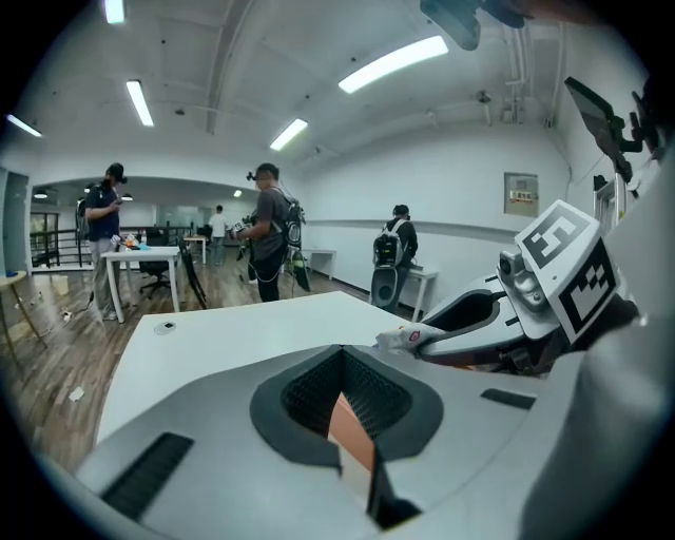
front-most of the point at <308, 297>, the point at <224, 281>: point at <308, 297>
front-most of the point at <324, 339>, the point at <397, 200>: point at <324, 339>
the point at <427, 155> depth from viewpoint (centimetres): 200
